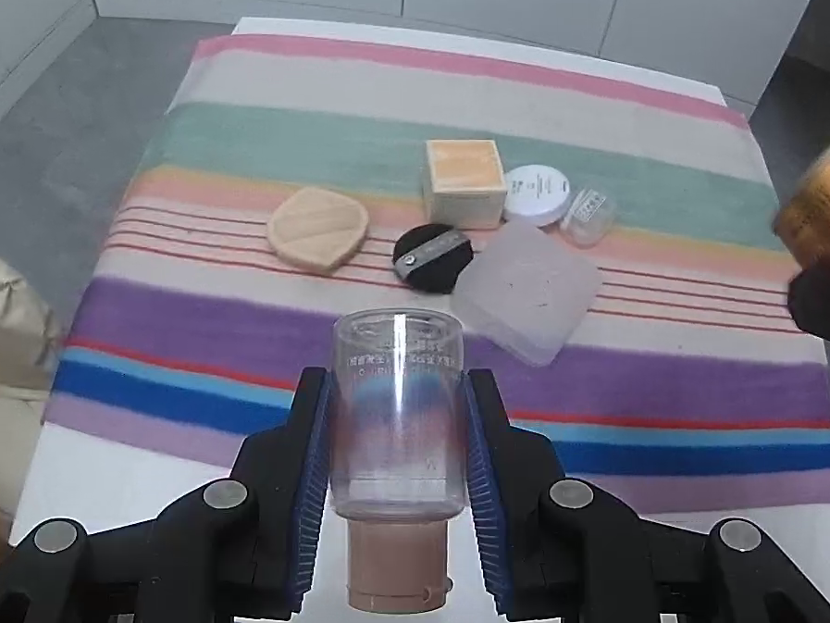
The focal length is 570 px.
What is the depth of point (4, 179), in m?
1.031
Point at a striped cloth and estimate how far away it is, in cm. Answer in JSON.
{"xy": [685, 396], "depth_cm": 33.7}
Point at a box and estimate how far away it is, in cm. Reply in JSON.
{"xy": [464, 188], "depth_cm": 37.9}
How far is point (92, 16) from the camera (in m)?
1.392
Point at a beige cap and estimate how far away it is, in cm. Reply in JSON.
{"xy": [397, 564], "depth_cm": 10.1}
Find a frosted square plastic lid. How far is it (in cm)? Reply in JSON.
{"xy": [526, 292], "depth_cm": 35.4}
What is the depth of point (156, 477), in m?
0.292
